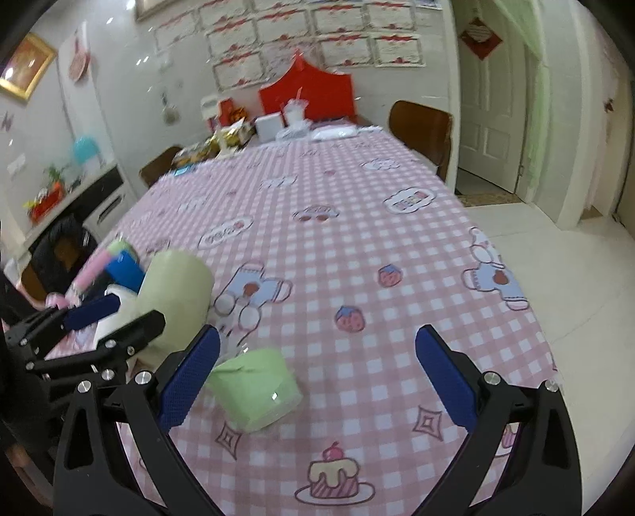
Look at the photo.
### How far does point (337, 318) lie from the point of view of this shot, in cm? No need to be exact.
22 centimetres, roughly.

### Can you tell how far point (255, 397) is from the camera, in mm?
Around 132 millimetres.

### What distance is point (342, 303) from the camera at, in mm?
It's roughly 236 millimetres from the lens.

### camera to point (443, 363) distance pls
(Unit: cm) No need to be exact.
8 centimetres or so.

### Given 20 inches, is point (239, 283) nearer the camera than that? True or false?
true

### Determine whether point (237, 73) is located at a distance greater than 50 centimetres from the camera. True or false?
true

